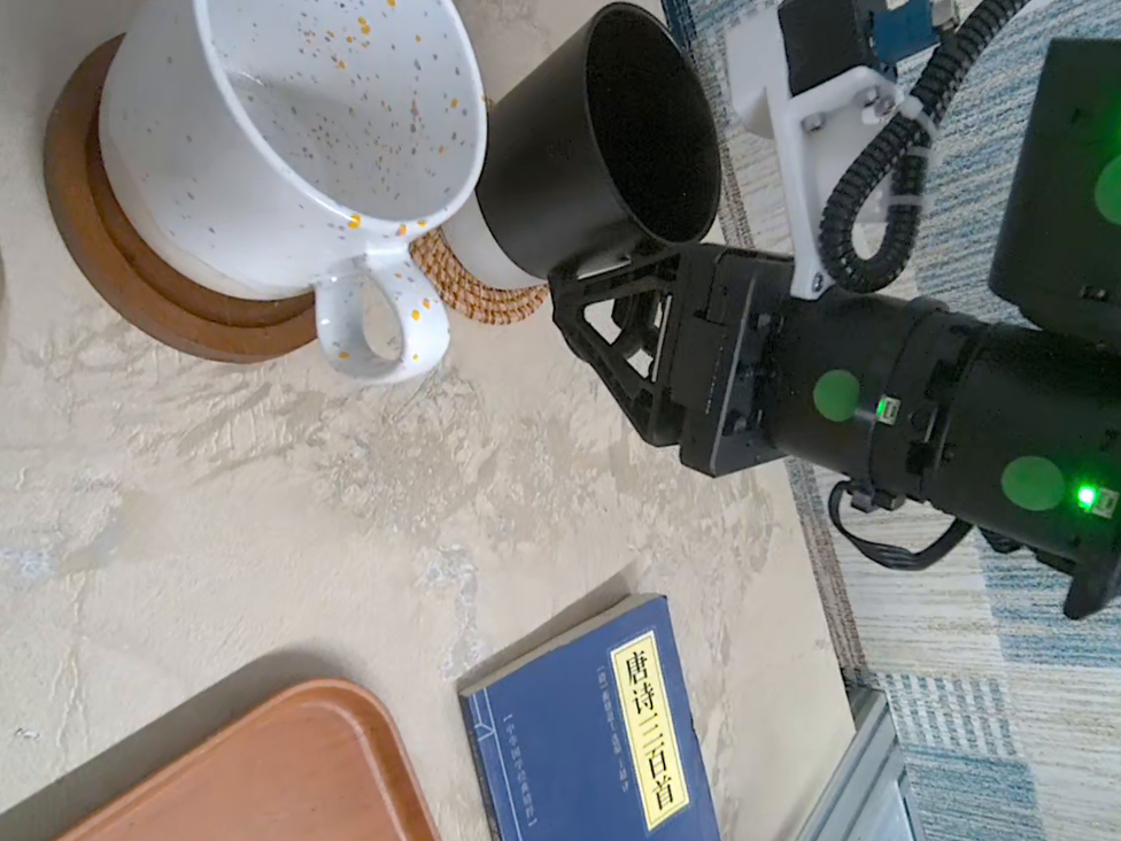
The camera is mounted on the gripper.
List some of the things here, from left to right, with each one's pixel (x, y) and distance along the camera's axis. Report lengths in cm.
brown wooden coaster: [179, 313], 26.1 cm
woven coaster: [464, 294], 35.9 cm

